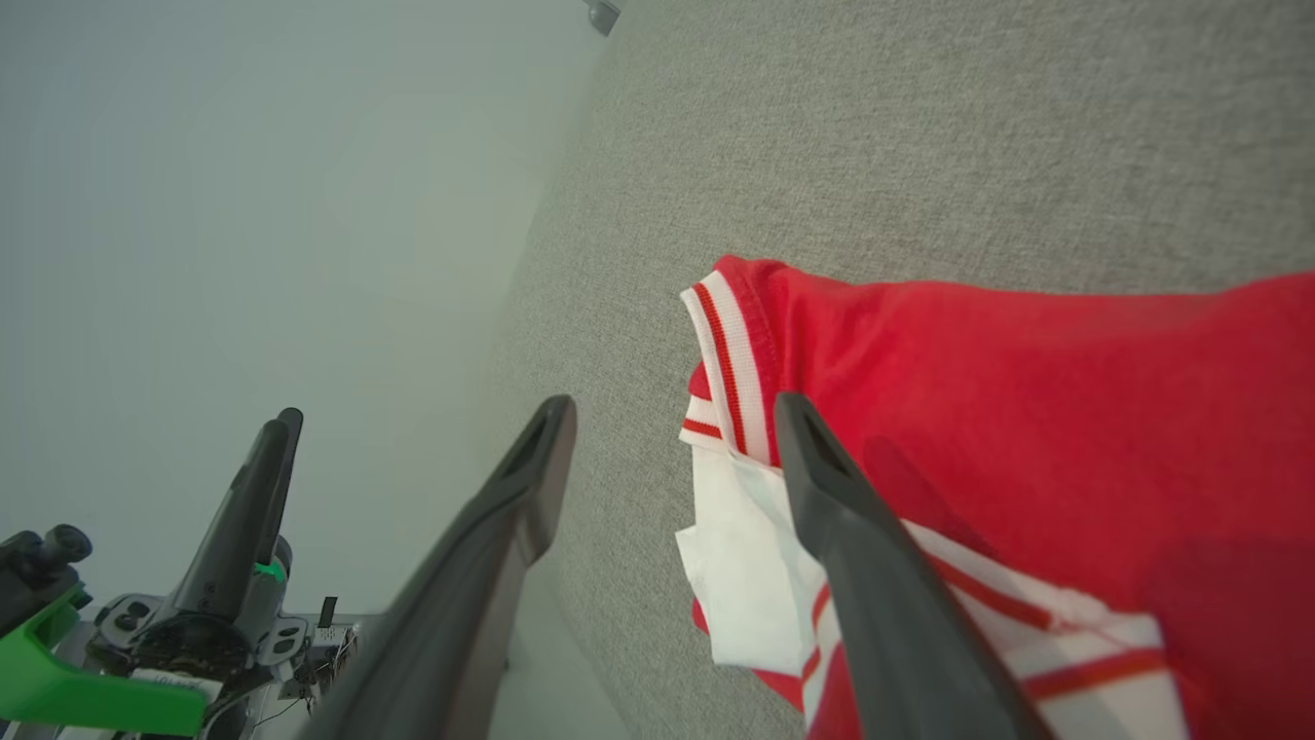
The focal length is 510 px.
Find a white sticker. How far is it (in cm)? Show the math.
Position in the image: (144, 674)
Endpoints: (132, 675), (219, 693)
Size in pixels = sqrt((219 - 132)^2 + (693 - 675)^2) = 89 px
Real size: about 3.3 cm
Depth = focal length * real size / size in pixels = 510 * 3.3 / 89 = 18.9 cm
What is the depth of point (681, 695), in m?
0.213
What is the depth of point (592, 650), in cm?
27.5
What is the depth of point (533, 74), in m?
0.780
